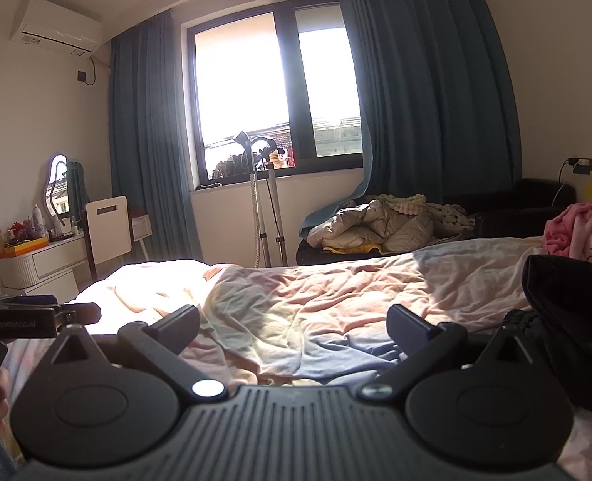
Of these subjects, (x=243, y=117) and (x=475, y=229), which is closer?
(x=475, y=229)

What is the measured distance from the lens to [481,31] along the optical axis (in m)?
1.300

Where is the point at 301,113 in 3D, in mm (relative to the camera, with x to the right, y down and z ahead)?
(42, -891, 1889)

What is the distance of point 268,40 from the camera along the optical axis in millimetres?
1802

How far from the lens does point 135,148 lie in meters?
1.896

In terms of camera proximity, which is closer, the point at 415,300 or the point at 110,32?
the point at 415,300

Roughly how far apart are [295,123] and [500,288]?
68.65 inches

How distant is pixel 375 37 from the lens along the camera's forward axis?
57.02 inches

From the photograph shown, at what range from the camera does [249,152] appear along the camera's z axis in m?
1.528

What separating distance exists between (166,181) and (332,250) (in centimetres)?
131.9

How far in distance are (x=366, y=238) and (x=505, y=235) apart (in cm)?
65.2

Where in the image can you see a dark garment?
(565, 317)

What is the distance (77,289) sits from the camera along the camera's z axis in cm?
128.6

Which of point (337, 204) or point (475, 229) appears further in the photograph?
point (337, 204)

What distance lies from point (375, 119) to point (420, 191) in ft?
1.723

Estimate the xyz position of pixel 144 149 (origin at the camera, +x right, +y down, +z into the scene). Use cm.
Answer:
(-114.5, -68.5, 188.0)

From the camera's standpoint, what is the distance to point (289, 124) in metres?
1.911

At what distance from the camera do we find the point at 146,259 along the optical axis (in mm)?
1897
